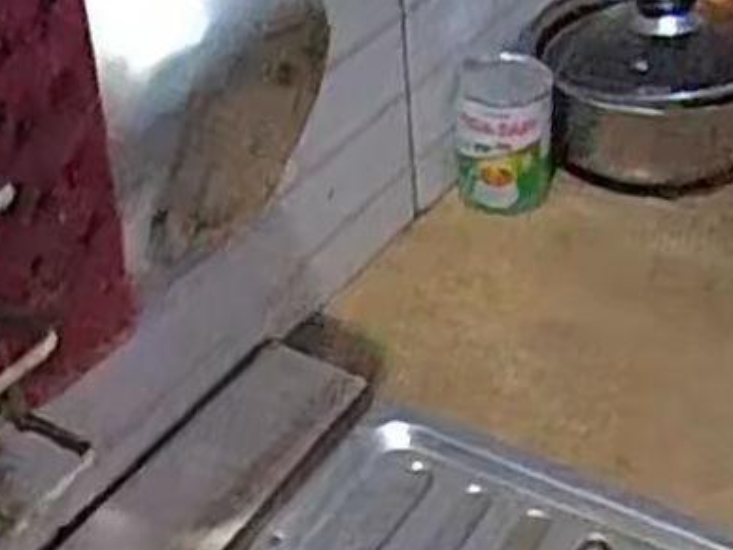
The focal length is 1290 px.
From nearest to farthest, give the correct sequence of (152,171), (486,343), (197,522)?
(152,171)
(197,522)
(486,343)

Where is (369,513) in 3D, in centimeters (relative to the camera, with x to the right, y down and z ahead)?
(0.2, 14.6, 79.6)

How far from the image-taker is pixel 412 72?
96.7 centimetres

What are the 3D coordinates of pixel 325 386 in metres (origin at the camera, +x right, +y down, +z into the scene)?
(-0.025, 0.072, 0.841)

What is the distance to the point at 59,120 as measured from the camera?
0.400m

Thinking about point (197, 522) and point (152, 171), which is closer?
point (152, 171)

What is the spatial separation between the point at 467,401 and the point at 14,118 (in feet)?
1.680

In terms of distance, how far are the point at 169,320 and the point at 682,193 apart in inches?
16.65

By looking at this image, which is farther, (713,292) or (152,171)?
(713,292)

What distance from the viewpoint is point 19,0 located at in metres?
0.372

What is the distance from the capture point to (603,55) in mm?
1029

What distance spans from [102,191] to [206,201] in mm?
173

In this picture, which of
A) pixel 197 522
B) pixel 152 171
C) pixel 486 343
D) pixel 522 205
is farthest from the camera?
pixel 522 205

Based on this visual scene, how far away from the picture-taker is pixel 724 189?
103.0 centimetres

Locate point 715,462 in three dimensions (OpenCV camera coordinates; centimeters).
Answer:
(22.2, 12.0, 80.0)

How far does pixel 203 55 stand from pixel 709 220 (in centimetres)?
57.3

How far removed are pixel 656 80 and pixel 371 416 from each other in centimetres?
39.7

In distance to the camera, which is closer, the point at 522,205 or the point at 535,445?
the point at 535,445

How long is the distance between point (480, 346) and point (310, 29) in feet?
1.159

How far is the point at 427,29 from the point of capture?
0.960 metres

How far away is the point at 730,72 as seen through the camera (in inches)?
41.52

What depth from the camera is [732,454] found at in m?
0.802

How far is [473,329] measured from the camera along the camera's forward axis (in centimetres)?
92.0
